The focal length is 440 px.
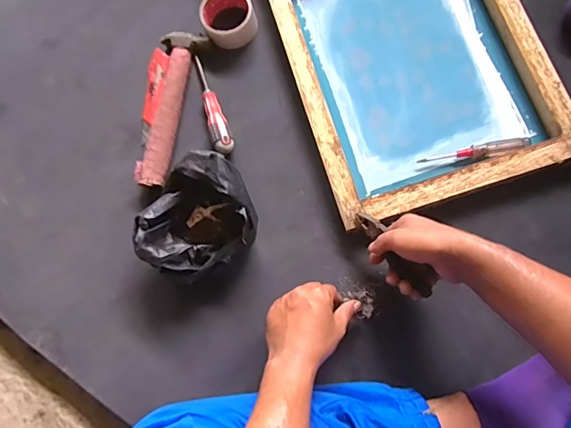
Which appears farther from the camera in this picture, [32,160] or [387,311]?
[32,160]

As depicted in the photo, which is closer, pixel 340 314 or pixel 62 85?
pixel 340 314

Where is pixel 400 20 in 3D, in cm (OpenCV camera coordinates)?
(19.2, -32.2, 69.4)

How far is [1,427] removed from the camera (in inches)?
27.84

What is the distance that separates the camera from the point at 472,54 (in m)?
0.665

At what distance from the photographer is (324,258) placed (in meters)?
0.650

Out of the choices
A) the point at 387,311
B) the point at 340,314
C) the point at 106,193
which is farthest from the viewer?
the point at 106,193

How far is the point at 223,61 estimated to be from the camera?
726 millimetres

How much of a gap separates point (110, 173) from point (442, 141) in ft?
1.702

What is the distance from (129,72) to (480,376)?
714 millimetres

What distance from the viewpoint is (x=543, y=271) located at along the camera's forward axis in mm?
419

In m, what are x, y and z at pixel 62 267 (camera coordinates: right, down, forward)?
(-0.331, 0.076, 0.714)

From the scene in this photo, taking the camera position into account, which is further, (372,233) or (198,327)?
(198,327)

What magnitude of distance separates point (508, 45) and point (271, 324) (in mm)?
549

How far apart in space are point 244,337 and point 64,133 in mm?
436

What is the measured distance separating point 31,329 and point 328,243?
445 mm

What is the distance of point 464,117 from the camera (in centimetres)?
64.9

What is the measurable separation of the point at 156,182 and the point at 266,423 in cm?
37.6

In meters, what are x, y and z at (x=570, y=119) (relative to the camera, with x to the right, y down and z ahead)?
(0.409, -0.136, 0.586)

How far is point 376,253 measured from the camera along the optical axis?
1.858 feet

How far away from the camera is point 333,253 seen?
2.124 feet

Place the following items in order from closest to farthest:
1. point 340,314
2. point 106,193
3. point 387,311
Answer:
1. point 340,314
2. point 387,311
3. point 106,193

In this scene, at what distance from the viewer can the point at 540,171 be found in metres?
0.603
